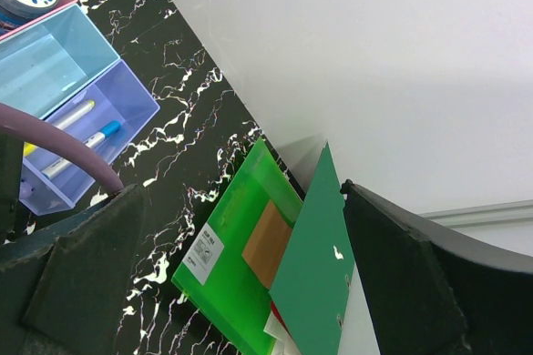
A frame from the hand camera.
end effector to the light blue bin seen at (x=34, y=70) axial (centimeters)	24.4
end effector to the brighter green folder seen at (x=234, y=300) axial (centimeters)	8.6
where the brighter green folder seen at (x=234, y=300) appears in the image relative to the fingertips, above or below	below
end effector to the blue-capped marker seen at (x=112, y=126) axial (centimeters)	22.8
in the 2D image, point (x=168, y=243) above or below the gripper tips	below
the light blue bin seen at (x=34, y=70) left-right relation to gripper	left
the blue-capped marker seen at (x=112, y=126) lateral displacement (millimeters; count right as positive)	-166
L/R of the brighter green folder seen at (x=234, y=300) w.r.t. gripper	left
